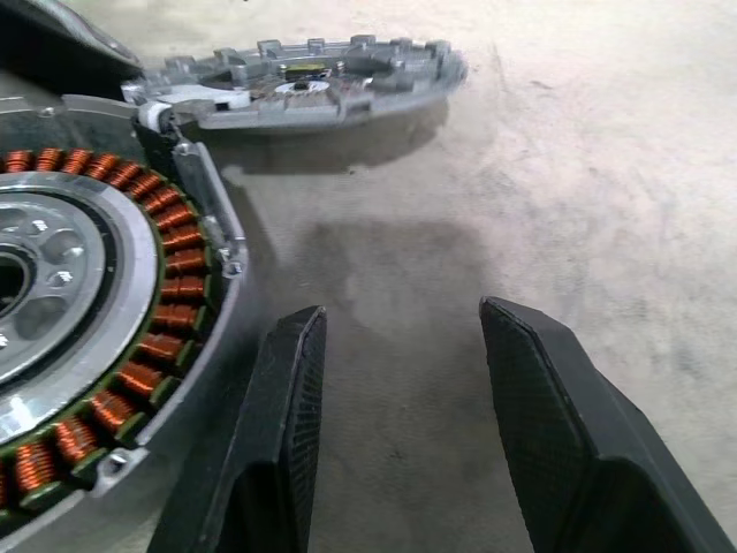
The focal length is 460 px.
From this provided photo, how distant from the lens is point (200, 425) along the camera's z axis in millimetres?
73

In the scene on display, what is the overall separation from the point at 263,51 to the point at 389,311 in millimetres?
98

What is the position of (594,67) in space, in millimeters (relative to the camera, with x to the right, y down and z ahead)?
(89, -80, 173)

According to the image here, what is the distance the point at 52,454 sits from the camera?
0.228 ft

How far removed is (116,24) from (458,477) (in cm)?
20.6

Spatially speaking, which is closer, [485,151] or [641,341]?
[641,341]

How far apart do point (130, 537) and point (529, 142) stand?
14.6 cm

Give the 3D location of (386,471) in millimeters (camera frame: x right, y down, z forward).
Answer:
(5, 38, 88)

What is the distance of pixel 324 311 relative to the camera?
10.1 cm

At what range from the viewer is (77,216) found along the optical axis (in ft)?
0.296

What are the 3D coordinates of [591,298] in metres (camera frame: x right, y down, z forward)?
(0.057, 0.005, 0.113)

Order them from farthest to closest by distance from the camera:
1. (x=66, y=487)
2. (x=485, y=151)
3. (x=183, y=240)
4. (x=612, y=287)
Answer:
(x=485, y=151), (x=612, y=287), (x=183, y=240), (x=66, y=487)

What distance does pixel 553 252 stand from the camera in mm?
121

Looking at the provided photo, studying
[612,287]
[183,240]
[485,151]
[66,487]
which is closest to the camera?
[66,487]

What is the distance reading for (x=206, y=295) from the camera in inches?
3.32

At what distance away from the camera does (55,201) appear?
0.302 ft

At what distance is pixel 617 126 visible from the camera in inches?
6.04

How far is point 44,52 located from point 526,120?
0.458ft

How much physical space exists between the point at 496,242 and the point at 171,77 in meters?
0.098

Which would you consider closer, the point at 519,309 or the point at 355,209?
the point at 519,309

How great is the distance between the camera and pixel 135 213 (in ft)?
0.305

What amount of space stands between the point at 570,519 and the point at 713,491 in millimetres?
50

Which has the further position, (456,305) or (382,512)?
(456,305)
